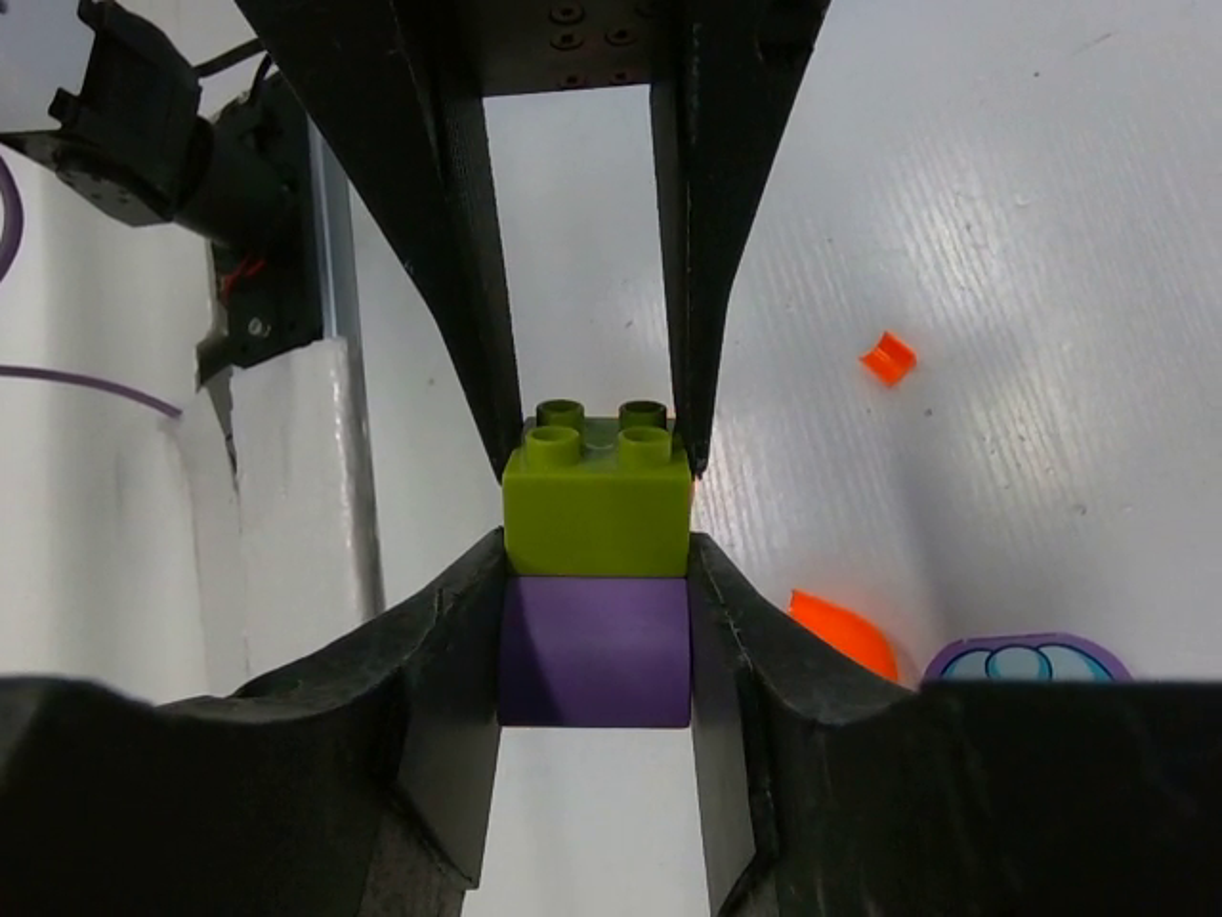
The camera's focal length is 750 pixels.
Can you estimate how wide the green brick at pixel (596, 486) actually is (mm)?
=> That'd be about 31mm.
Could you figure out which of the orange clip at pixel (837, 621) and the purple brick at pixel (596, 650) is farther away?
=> I'd go with the orange clip.
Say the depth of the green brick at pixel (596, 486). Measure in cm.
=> 12.4cm or so.
